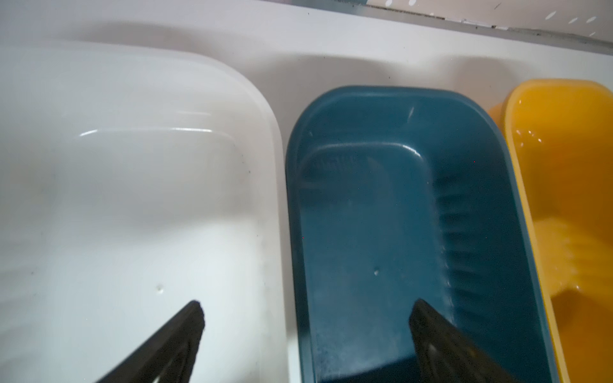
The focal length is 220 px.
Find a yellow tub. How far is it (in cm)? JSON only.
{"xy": [554, 116], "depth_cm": 22.5}
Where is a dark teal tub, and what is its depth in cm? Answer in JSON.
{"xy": [407, 224], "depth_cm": 19.7}
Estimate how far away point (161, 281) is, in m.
0.149
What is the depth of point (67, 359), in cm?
13.2
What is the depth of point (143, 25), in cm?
17.4
